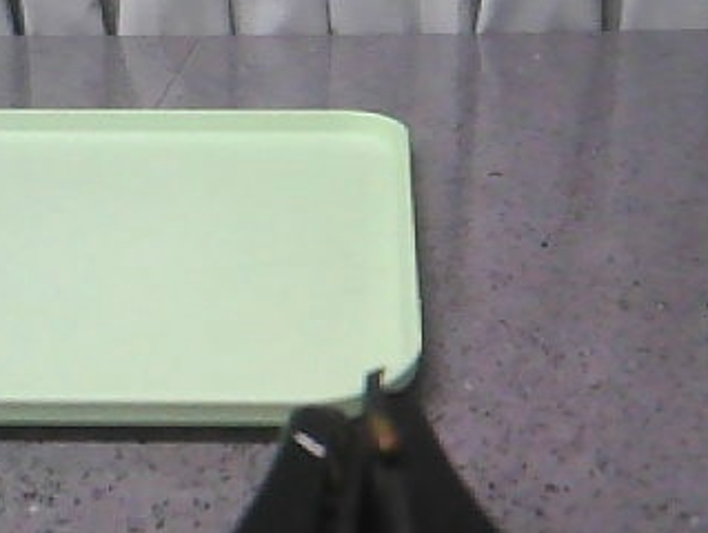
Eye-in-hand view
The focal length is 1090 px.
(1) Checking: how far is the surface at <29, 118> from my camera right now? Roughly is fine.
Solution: 54 centimeters, roughly.
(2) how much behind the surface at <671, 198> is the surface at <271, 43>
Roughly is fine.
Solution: That's about 26 centimeters.
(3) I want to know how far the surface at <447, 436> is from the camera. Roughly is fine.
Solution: It's about 31 centimeters away.
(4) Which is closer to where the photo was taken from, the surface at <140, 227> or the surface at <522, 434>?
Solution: The surface at <522, 434> is closer.
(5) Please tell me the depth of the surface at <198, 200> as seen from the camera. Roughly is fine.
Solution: That's 46 centimeters.
